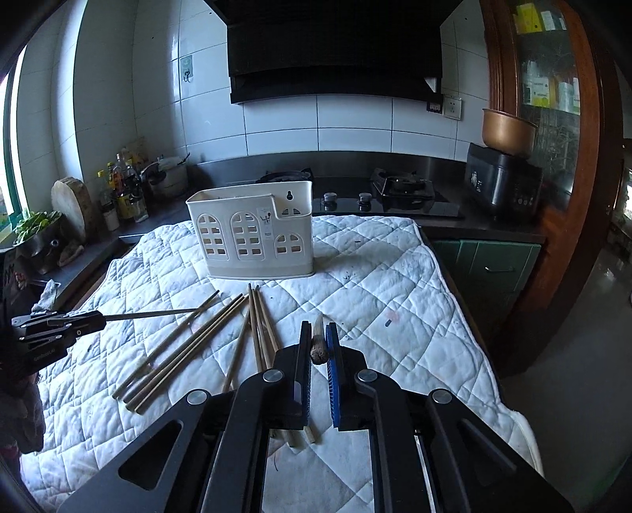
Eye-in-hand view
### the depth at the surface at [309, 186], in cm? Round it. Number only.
36

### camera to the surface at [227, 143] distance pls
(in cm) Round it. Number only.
99

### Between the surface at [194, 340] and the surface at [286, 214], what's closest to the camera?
surface at [194, 340]

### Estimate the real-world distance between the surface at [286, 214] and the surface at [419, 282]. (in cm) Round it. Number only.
25

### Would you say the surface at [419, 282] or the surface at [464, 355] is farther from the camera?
surface at [419, 282]

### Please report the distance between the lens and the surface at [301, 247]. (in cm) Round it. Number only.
37

